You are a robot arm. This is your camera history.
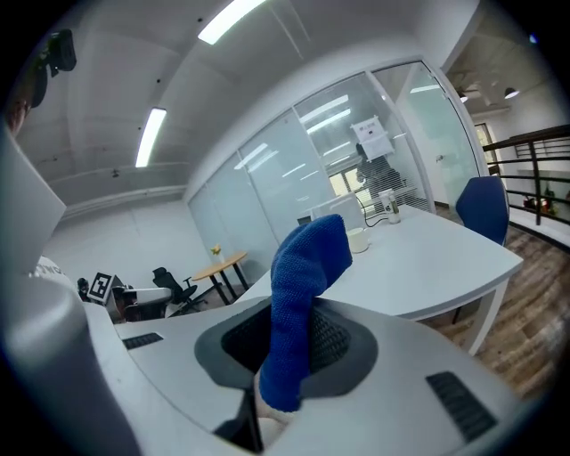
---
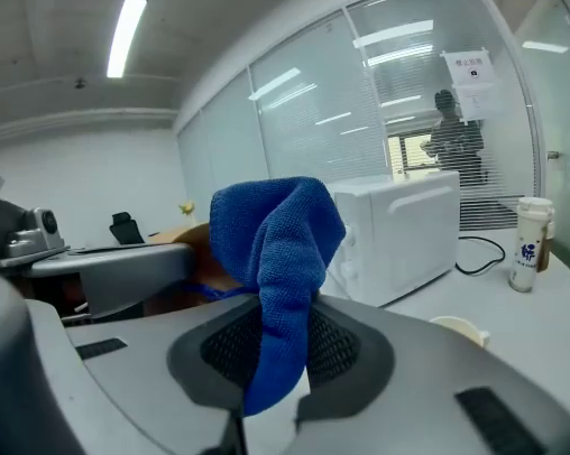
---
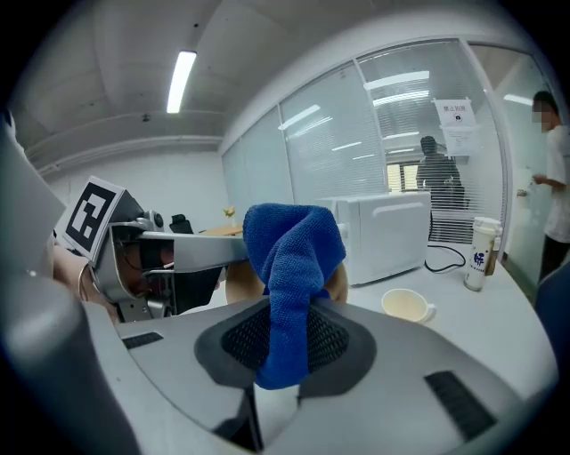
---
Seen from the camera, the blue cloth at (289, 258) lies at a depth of 8 centimeters.
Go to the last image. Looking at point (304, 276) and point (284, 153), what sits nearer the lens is point (304, 276).
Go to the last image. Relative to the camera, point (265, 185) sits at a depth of 203 centimeters.
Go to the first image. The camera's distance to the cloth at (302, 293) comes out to 8 centimeters.
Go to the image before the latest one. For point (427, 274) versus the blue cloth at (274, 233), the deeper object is point (427, 274).
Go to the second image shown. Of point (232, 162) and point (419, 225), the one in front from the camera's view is point (419, 225).
